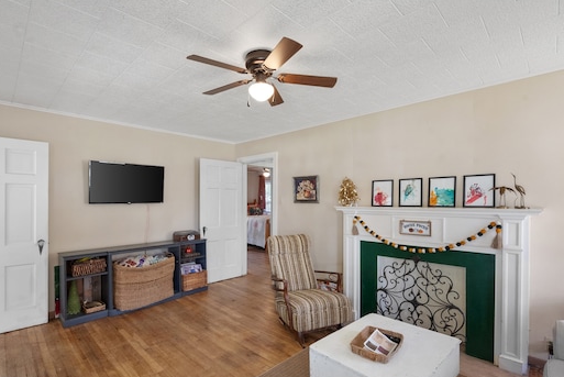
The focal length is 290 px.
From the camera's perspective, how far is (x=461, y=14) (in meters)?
1.79

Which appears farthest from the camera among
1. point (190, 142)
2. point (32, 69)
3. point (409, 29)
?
point (190, 142)

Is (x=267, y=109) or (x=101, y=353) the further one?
(x=267, y=109)

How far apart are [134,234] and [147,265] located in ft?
2.11

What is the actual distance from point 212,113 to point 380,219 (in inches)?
92.3

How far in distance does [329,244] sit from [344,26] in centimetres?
269

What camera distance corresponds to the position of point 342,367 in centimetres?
163

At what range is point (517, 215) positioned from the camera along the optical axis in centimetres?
247

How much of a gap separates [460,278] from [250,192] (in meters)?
7.24

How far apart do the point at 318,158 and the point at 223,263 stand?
2.39 metres

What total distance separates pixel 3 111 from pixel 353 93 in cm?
377

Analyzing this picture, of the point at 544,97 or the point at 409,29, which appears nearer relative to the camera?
the point at 409,29

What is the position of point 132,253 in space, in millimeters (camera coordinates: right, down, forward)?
(-2110, 917, 3830)

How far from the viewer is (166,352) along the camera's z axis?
8.24 ft

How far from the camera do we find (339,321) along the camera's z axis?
2.94m

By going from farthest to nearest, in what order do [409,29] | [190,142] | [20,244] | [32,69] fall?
[190,142]
[20,244]
[32,69]
[409,29]

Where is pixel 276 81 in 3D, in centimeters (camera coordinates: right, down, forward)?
(-6, -97, 268)

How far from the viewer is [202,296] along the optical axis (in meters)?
4.02

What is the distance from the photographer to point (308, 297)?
2.94 metres

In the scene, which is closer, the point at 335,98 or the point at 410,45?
the point at 410,45

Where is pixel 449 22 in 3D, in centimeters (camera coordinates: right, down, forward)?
(100, -99, 186)

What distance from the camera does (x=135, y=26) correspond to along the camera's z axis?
1.80 m

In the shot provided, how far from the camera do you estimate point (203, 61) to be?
5.66 ft
